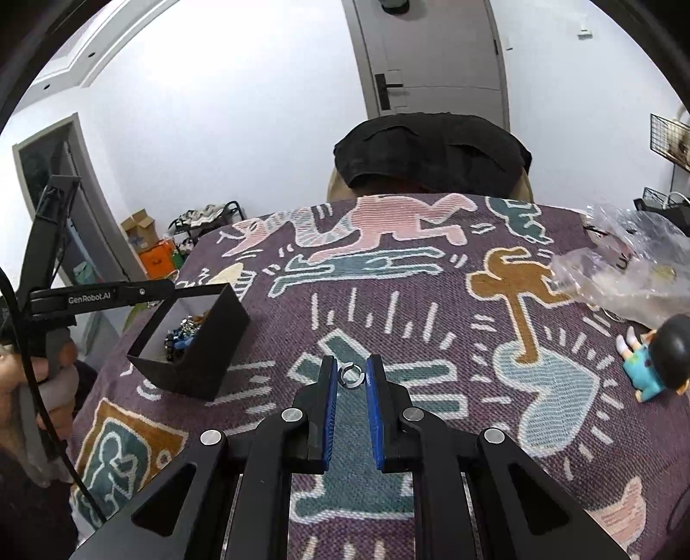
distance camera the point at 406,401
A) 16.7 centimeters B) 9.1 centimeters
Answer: B
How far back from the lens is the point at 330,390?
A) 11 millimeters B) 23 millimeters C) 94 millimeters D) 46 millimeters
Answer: C
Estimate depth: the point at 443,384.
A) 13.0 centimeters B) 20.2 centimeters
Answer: B
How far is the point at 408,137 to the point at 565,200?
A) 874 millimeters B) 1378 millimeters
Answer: A
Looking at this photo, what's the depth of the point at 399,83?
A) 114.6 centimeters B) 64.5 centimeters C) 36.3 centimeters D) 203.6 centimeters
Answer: A
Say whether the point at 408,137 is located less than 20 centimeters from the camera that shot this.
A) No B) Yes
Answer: A
